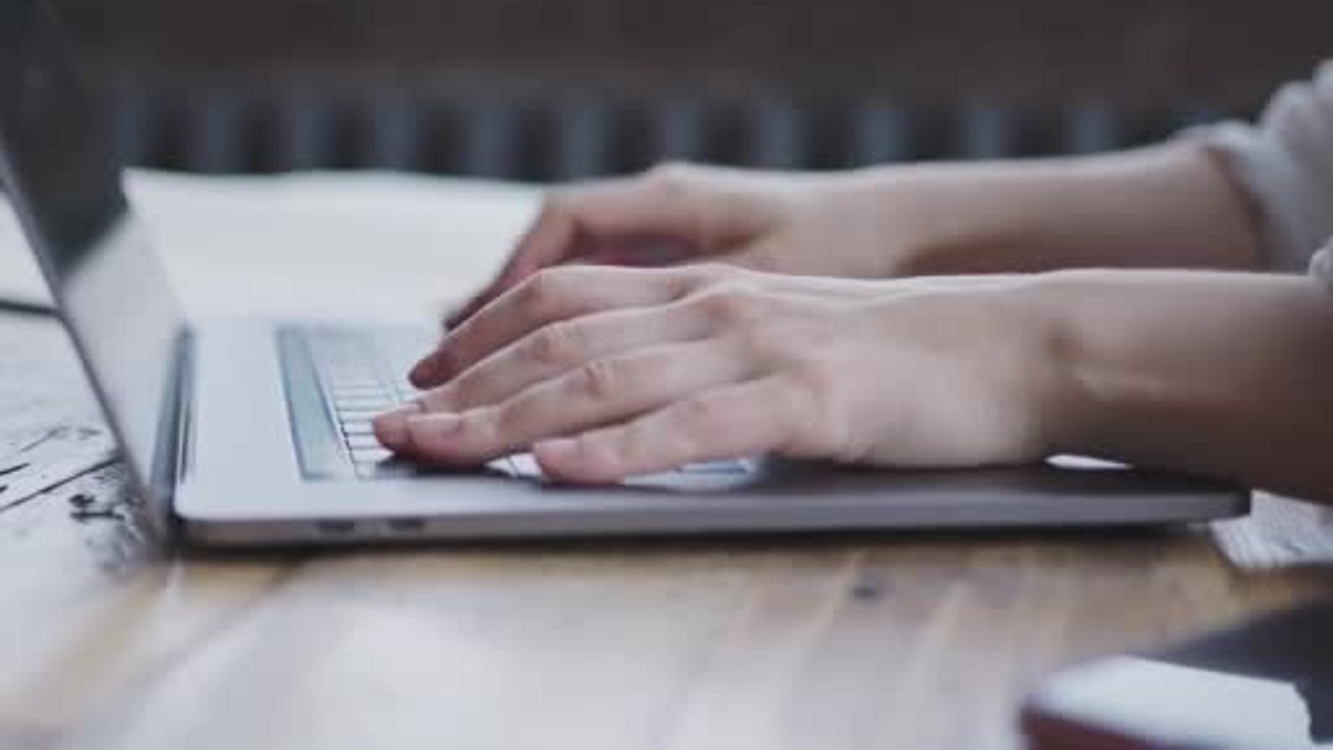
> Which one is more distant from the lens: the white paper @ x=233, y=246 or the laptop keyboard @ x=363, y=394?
The white paper
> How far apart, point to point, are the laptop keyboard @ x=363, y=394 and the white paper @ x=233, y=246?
About 10.8in
